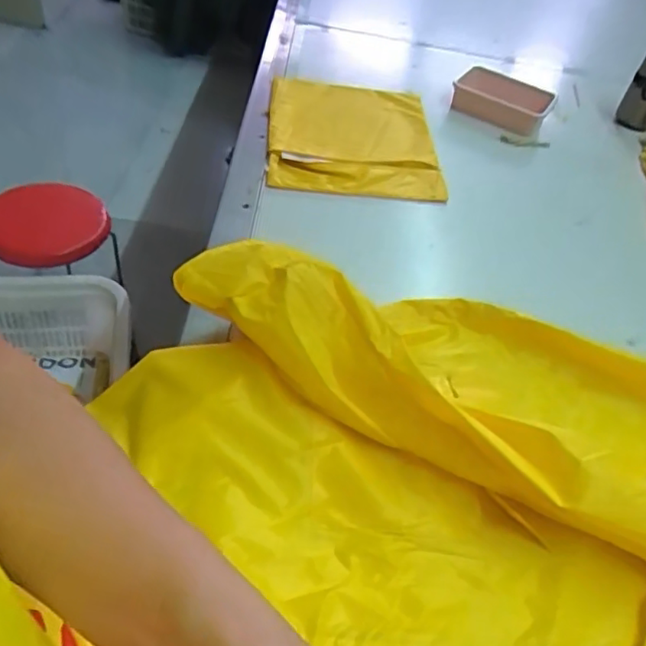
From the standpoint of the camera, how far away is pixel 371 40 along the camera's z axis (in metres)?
1.153

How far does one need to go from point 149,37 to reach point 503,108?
74.27 inches

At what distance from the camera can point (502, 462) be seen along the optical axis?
1.634 ft

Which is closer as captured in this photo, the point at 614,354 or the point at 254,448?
the point at 254,448

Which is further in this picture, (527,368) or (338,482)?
(527,368)

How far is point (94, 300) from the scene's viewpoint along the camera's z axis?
1.218 m

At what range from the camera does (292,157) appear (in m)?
0.862

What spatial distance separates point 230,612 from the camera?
8.00 inches

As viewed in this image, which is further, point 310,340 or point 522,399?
point 522,399

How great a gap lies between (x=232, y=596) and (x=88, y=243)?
1176 mm

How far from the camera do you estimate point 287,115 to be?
0.956 metres

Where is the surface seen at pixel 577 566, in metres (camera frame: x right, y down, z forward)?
(0.215, 0.207, 0.517)

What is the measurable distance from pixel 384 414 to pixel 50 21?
2.508 metres

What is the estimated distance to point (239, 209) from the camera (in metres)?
0.787

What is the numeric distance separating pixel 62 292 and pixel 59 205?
203 mm

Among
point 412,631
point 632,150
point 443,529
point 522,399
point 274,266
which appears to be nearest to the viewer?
point 412,631

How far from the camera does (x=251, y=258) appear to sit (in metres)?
0.576

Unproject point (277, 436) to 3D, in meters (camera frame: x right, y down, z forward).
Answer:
(-0.042, 0.101, 0.536)

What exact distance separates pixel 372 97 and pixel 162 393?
2.408 ft

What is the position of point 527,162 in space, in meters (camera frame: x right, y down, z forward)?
(0.355, -0.280, 1.050)

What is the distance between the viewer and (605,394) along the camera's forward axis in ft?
2.153

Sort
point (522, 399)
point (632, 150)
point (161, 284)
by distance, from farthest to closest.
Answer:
point (161, 284)
point (632, 150)
point (522, 399)

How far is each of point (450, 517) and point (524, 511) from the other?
0.069 m
